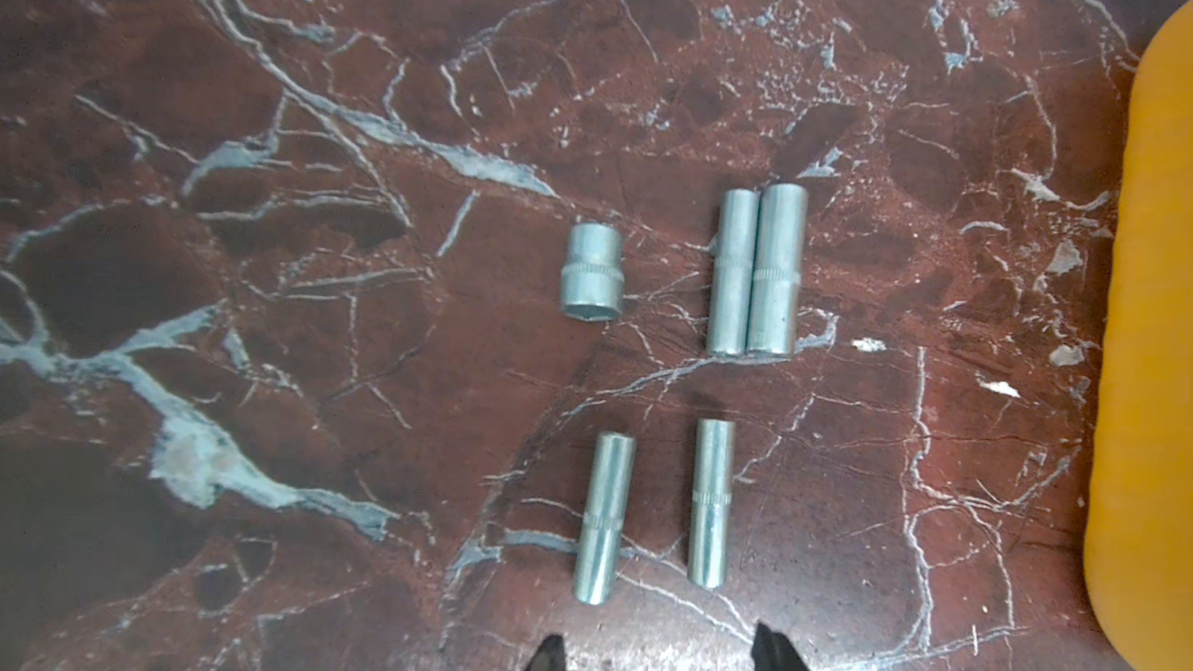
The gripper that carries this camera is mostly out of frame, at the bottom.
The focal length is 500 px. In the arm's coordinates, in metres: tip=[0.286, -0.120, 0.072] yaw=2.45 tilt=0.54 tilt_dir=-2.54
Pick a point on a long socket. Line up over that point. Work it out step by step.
Long socket: pixel (601, 532)
Going straight down, the gripper lands at: (631, 556)
Error right in the image ≈ -0.010 m
Error up in the image ≈ 0.010 m
Image right, in the arm's axes = (cos(yaw), sin(yaw)) = (cos(2.45), sin(2.45)) = (-0.770, 0.638)
Image up, in the arm's axes = (-sin(yaw), cos(yaw)) = (-0.638, -0.770)
Move = error right × image right + error up × image up = -0.010 × (-0.770, 0.638) + 0.010 × (-0.638, -0.770) = (0.001, -0.014) m
Goal = tip + move = (0.286, -0.120) + (0.001, -0.014) = (0.287, -0.134) m
Distance to move = √(0.001² + (-0.014)²) = 0.014 m
Lined up to begin with (within 0.02 m)? 0.014 < 0.02, so yes
